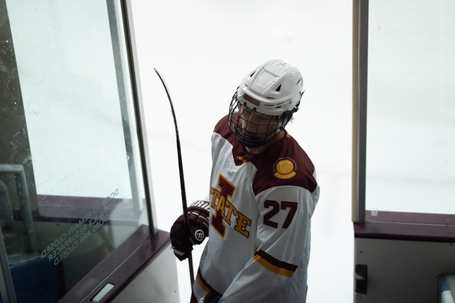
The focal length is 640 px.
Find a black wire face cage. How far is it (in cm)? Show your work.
Pixel: (254, 124)
Opposite edges: (229, 116), (279, 131)
Size in pixels = √((279 − 229)² + (131 − 116)²) = 52 px
True size ≈ 17.4 cm
Distance = focal length × true size / size in pixels = 640 × 17.4 / 52 = 214.2 cm
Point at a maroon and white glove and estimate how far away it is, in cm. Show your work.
Pixel: (195, 231)
Opposite edges: (176, 256), (205, 201)
Size in pixels = √((205 − 176)² + (256 − 201)²) = 62 px
True size ≈ 24.5 cm
Distance = focal length × true size / size in pixels = 640 × 24.5 / 62 = 252.9 cm
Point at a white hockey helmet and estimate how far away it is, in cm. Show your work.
Pixel: (265, 102)
Opposite edges: (240, 142), (289, 65)
Size in pixels = √((289 − 240)² + (142 − 65)²) = 91 px
True size ≈ 29.9 cm
Distance = focal length × true size / size in pixels = 640 × 29.9 / 91 = 210.3 cm
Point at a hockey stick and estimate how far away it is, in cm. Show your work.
Pixel: (182, 180)
Opposite edges: (155, 69), (191, 289)
Size in pixels = √((191 − 155)² + (289 − 69)²) = 223 px
True size ≈ 85.0 cm
Distance = focal length × true size / size in pixels = 640 × 85.0 / 223 = 243.9 cm
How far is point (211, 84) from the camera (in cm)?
300.6
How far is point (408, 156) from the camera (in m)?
2.663
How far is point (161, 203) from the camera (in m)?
3.219
